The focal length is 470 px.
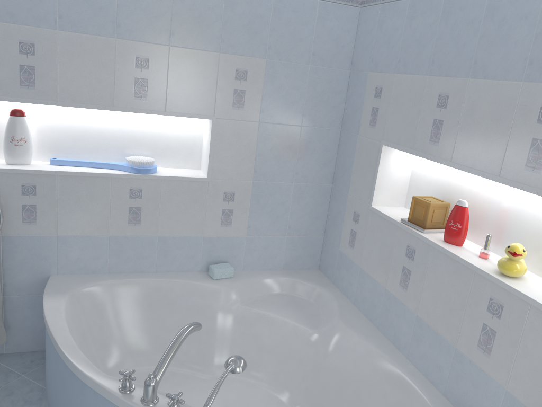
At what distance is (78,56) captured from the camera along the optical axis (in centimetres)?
221

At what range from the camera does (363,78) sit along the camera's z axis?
2.52 m

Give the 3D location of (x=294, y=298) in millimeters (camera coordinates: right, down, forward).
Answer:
(134, 553, 2732)

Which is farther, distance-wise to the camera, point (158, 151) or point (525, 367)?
point (158, 151)

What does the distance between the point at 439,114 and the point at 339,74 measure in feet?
2.79

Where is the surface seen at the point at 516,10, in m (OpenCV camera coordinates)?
(0.83, -0.65, 1.59)

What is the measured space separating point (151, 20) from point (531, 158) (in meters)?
1.76

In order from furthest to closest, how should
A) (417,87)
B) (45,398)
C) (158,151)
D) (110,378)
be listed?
(158,151), (45,398), (417,87), (110,378)

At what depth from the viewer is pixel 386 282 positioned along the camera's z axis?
226cm

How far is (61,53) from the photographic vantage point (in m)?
2.18

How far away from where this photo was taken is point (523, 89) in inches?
60.9

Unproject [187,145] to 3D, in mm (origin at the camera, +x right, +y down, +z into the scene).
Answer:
(-479, -331, 2680)

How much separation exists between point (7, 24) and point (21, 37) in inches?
2.9

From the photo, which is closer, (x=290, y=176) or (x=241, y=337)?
(x=241, y=337)

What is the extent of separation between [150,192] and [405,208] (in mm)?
1347

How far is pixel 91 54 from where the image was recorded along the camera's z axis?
7.29 feet

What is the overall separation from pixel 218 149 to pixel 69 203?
0.81 meters

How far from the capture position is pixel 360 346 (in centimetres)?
220

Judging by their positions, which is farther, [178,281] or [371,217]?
[178,281]

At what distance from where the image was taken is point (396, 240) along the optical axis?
220 cm

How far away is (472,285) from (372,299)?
2.30 feet

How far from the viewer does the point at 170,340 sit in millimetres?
2538

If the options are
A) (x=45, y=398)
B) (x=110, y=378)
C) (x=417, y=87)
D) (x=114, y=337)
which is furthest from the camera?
(x=114, y=337)
